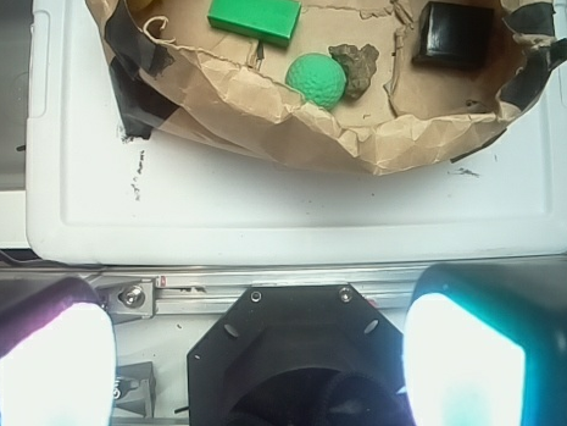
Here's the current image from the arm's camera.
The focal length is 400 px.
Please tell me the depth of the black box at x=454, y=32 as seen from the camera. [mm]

About 270 millimeters.

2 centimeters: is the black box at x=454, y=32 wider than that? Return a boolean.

True

